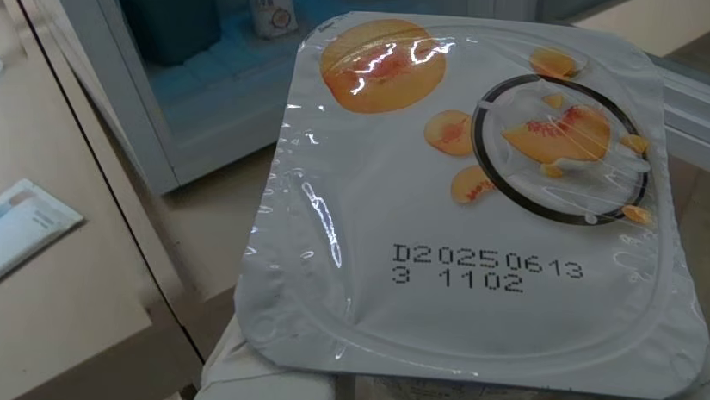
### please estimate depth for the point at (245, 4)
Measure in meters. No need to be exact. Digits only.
0.63

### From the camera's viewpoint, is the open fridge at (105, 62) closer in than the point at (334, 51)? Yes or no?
no

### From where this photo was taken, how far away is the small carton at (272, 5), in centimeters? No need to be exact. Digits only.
56

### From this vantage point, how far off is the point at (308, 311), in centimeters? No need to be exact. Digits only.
8

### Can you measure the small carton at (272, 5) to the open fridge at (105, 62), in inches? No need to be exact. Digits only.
8

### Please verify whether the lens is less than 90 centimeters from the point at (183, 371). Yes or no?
yes

